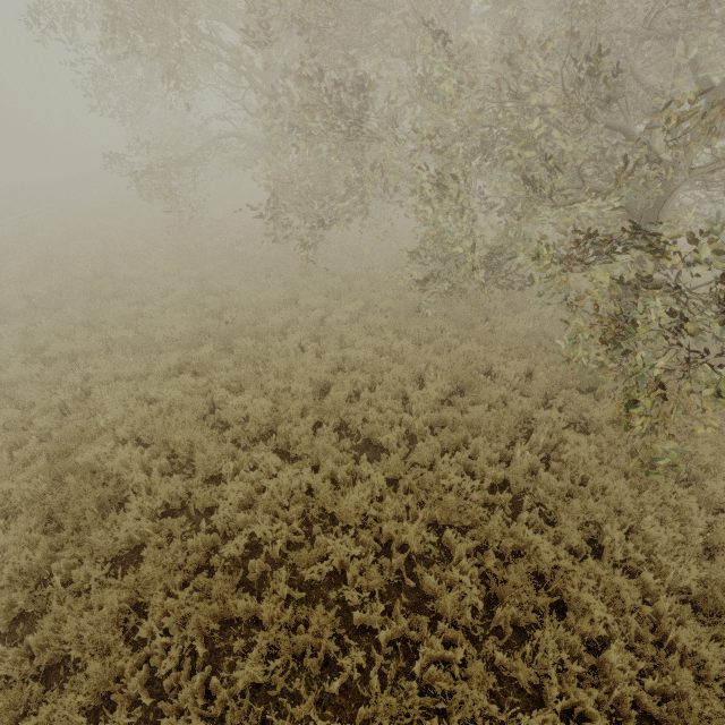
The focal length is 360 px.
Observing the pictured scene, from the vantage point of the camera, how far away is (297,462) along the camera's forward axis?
6129 millimetres

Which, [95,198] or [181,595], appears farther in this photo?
[95,198]

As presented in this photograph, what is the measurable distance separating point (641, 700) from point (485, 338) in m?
6.70

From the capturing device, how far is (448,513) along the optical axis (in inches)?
216

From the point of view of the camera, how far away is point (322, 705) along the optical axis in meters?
3.96

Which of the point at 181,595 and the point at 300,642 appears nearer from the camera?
the point at 300,642

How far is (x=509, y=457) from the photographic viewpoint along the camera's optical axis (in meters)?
6.56

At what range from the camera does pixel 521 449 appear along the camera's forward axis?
258 inches

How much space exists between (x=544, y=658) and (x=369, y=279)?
1083 cm

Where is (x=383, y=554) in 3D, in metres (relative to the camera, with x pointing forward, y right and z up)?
(5.29, 0.31, -2.80)

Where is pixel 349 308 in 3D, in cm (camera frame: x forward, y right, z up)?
(1051, -38, 156)

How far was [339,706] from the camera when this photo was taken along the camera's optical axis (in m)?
3.95

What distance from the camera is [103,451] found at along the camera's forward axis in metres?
6.14

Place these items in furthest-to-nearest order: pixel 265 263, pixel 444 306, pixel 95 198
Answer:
pixel 95 198 > pixel 265 263 > pixel 444 306

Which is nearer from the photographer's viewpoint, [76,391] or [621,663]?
[621,663]

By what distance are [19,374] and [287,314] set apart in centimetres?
598

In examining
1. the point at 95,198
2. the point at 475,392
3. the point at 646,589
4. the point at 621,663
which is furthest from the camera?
the point at 95,198

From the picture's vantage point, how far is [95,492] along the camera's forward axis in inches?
221

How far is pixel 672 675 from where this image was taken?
3.98 metres

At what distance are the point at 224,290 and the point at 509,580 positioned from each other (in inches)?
443

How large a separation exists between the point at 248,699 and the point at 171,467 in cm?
381

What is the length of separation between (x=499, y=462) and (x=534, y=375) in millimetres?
2726

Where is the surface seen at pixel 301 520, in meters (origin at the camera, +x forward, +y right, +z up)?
(5.70, -0.95, -2.49)
